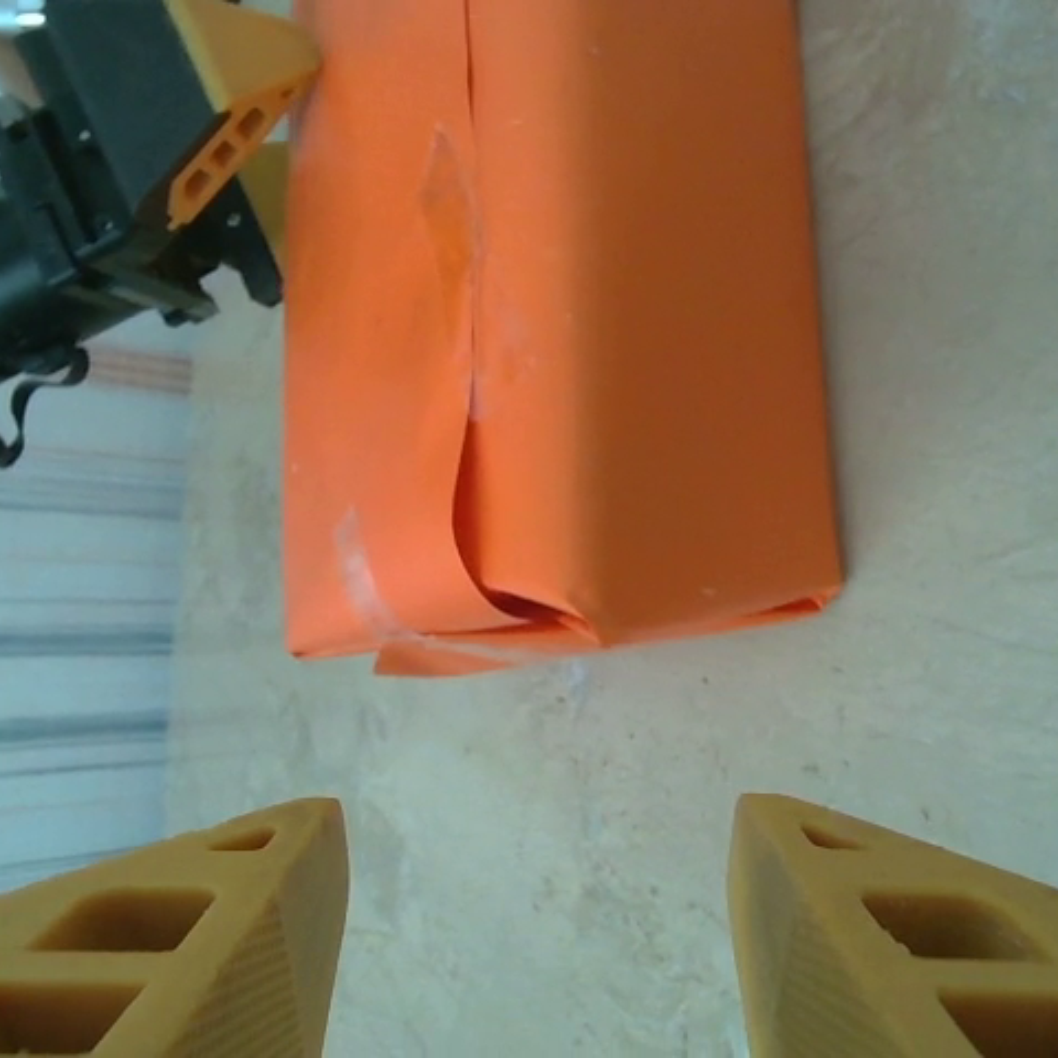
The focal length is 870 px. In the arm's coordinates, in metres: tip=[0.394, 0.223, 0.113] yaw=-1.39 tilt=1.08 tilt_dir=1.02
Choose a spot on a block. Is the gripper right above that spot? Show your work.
Block: pixel (585, 331)
Where the gripper would land: (1013, 771)
Gap right in the image ≈ -0.029 m
Gap up in the image ≈ 0.073 m
Image right, in the arm's axes = (cos(yaw), sin(yaw)) = (cos(-1.39), sin(-1.39)) = (0.180, -0.984)
Image up, in the arm's axes = (-sin(yaw), cos(yaw)) = (0.984, 0.180)
Move = gap right × image right + gap up × image up = -0.029 × (0.180, -0.984) + 0.073 × (0.984, 0.180) = (0.067, 0.042) m
Target = tip + move = (0.394, 0.223) + (0.067, 0.042) = (0.461, 0.265) m
Length of the move = √(0.067² + 0.042²) = 0.079 m
Lined up (within 0.02 m)? 0.079 ≥ 0.02, so no
